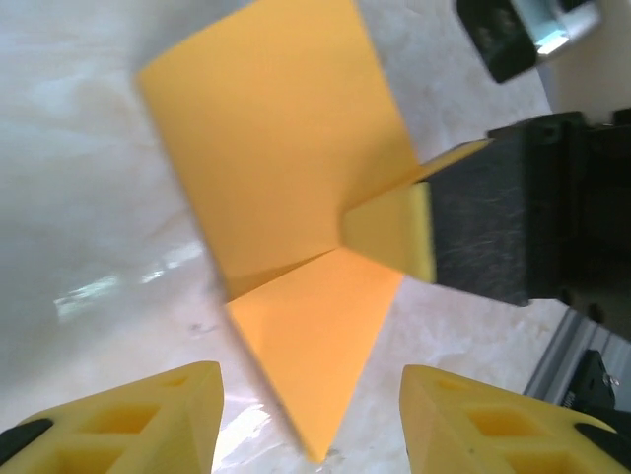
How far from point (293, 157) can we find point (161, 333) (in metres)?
0.087

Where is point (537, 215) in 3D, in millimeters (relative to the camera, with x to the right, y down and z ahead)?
(70, -7, 118)

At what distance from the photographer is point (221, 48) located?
0.137 m

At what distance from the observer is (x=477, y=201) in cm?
11.8

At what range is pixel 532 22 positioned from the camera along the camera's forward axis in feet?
0.392

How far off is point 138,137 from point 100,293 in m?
0.065

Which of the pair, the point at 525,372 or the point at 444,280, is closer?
the point at 444,280

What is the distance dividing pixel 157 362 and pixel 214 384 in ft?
0.253

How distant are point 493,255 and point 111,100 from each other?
15.4 centimetres

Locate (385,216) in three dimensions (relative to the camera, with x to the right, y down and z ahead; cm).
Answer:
(2.5, -0.8, 12.5)

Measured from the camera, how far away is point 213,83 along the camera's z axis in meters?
0.138

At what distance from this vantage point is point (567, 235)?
117 millimetres

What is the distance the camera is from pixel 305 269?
0.143 metres

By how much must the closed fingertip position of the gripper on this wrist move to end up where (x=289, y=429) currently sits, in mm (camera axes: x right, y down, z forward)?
(-10, 55, 89)

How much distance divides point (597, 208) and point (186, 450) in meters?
0.119

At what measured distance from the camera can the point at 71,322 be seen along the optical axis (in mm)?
136

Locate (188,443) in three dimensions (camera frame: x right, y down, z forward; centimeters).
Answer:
(-2.2, 3.7, 7.0)

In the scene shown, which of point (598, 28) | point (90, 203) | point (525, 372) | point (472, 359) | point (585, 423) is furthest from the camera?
point (525, 372)

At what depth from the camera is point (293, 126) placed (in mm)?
135

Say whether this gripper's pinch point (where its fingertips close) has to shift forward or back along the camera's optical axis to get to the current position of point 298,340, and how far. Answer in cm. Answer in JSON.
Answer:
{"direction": "forward", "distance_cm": 5.3}

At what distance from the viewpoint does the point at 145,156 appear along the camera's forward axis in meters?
0.161

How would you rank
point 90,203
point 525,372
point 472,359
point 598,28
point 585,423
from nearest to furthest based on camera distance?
1. point 585,423
2. point 598,28
3. point 90,203
4. point 472,359
5. point 525,372

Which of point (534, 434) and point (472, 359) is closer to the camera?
point (534, 434)

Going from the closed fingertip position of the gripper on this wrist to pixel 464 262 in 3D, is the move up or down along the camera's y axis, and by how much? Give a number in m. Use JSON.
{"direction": "up", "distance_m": 0.027}

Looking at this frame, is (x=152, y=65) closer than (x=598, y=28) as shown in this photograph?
No

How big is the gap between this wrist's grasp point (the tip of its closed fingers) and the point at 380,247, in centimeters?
5.3

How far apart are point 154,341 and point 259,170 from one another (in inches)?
3.12
